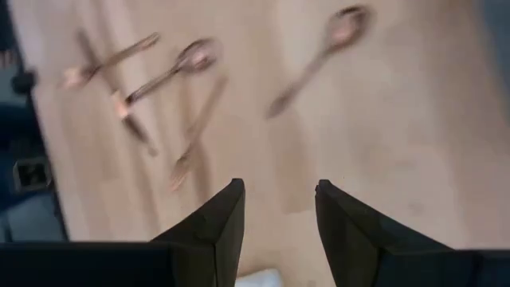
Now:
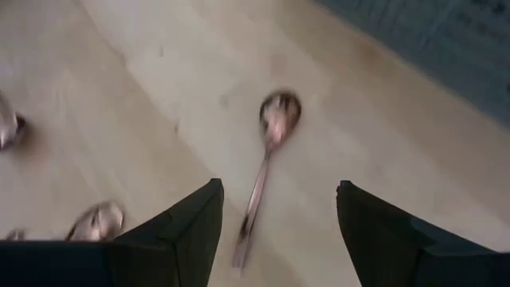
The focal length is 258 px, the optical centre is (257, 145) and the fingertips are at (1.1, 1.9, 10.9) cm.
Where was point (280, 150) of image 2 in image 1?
[336, 52]
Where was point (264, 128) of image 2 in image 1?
[333, 29]
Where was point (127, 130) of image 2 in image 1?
out of view
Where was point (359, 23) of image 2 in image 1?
out of view
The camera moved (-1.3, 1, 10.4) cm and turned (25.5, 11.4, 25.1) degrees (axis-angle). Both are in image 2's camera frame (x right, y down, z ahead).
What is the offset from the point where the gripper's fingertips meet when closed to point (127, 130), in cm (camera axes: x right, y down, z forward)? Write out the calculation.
Same point in image 1: out of view, so can't triangulate
Depth ≈ 24.8 cm
Right of the camera = (x - centre x) · depth / focal length = (127 - 257) · 24.8 / 258 = -12.5 cm
Down from the camera = (y - centre y) · depth / focal length = (130 - 145) · 24.8 / 258 = -1.4 cm
Offset = (right, down, depth) - fingertips = (-12.5, -1.4, 24.8) - (1.1, 1.9, 10.9) = (-13.6, -3.3, 13.9) cm
Between the fingers? no
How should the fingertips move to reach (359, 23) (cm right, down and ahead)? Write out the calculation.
Same point in image 1: out of view, so can't triangulate
Depth ≈ 23.7 cm
Right of the camera ≈ 9.5 cm
Down from the camera ≈ -11.3 cm
Offset = (right, down, depth) - fingertips = (9.5, -11.3, 23.7) - (1.1, 1.9, 10.9) = (8.4, -13.2, 12.8) cm
Between the fingers? no
